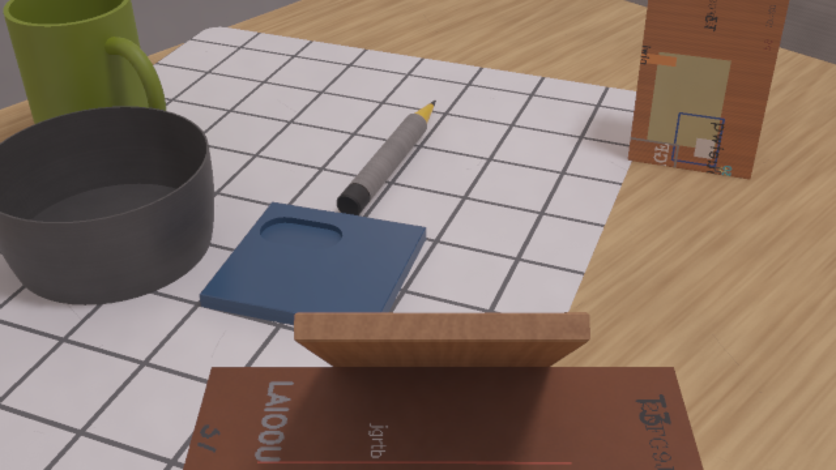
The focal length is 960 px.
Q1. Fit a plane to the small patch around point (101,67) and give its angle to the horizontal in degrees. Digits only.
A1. 90

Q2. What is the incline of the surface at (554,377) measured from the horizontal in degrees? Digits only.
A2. 0

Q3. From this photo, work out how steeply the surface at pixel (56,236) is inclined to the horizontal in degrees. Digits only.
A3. 89

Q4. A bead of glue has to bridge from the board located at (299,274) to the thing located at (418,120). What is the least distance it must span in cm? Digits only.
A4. 0.7

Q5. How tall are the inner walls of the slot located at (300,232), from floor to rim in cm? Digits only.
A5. 0.4

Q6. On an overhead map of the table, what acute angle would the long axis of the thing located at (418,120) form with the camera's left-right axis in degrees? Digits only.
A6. 68

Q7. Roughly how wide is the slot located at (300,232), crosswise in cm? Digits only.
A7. 2.4

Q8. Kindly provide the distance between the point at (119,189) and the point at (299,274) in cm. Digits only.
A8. 14.2

